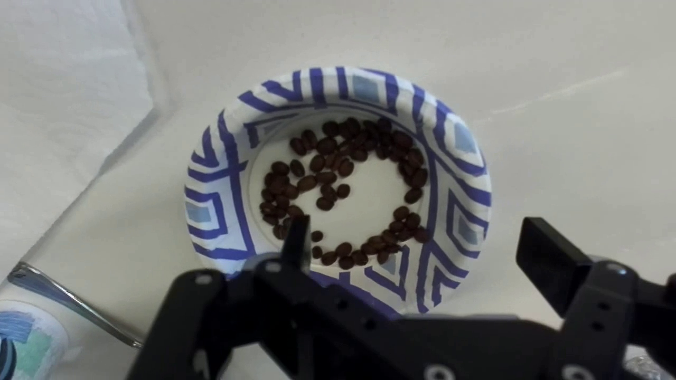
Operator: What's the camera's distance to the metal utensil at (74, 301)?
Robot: 0.255 m
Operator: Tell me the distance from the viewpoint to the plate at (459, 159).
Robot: 0.167 m
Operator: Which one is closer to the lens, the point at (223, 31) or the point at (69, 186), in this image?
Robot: the point at (223, 31)
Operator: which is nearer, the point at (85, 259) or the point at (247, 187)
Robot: the point at (247, 187)
